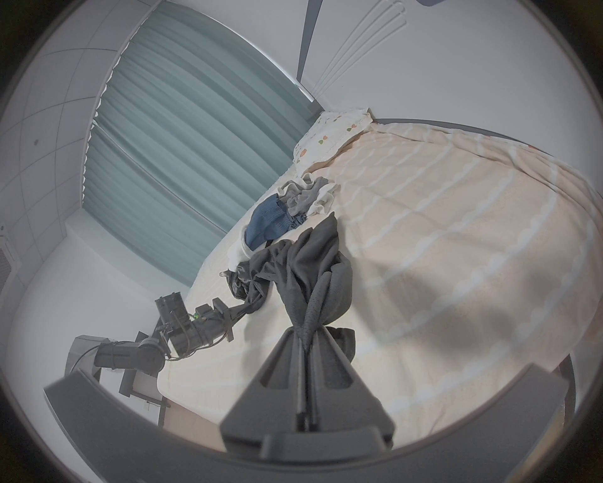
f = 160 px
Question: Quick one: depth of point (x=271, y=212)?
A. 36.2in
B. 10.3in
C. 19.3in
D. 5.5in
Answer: C

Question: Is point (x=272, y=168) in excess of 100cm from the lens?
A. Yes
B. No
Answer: A

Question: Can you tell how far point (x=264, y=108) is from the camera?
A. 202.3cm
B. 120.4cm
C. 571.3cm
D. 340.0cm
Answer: B

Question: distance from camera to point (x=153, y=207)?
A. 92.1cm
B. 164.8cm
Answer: B

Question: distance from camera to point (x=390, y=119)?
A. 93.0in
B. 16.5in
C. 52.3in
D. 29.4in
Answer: B

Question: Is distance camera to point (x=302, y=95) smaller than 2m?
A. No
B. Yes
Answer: B

